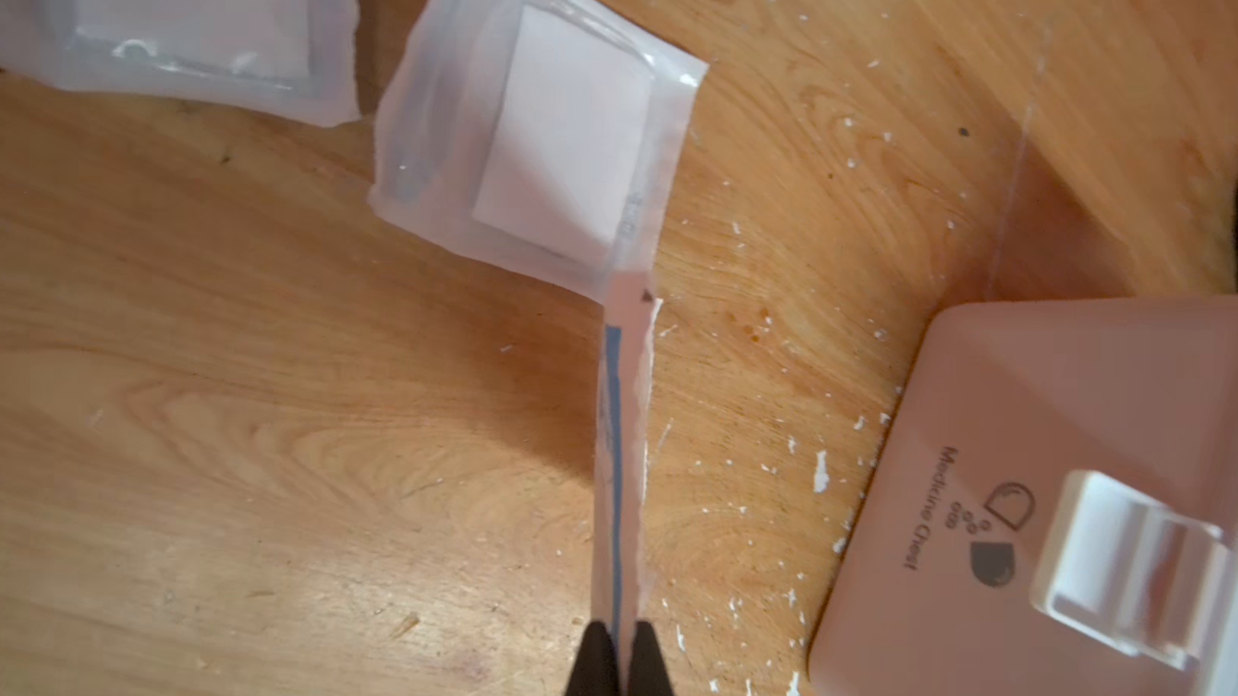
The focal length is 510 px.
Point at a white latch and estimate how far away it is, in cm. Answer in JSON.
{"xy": [1130, 570], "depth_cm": 15.8}
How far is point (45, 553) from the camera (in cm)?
13.6
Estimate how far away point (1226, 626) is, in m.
0.146
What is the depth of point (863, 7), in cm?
24.1
